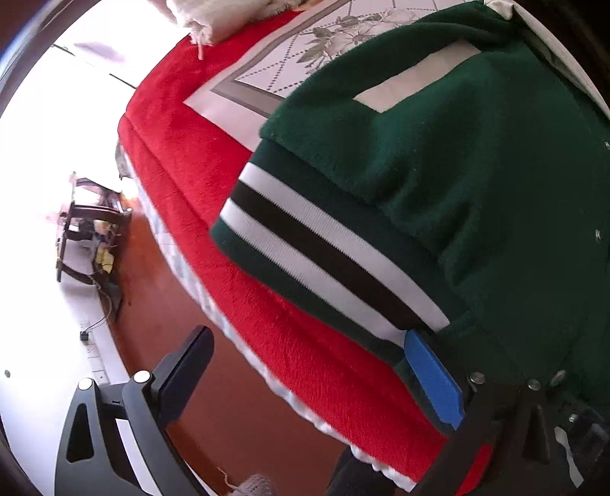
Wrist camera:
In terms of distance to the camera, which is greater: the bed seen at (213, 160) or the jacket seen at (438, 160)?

bed

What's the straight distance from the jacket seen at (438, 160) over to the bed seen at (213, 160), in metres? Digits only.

0.159

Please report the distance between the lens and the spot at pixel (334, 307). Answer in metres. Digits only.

0.109

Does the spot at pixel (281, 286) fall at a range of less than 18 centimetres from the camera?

Yep

